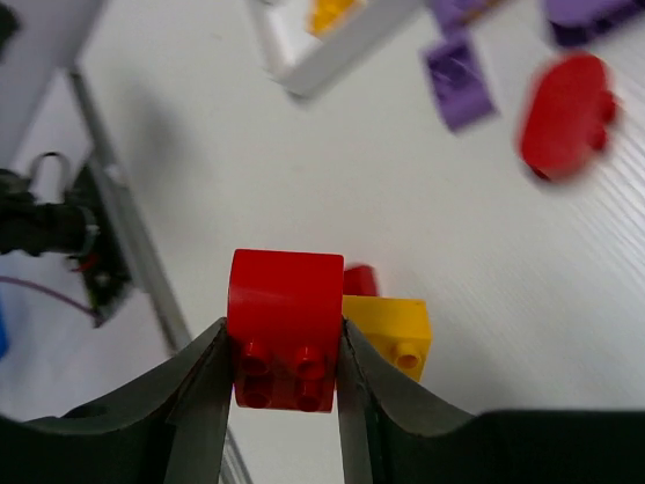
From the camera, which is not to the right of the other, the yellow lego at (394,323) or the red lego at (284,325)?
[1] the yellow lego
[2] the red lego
[2]
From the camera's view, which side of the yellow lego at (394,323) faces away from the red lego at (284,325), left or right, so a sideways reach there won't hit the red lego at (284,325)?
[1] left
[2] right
[2]
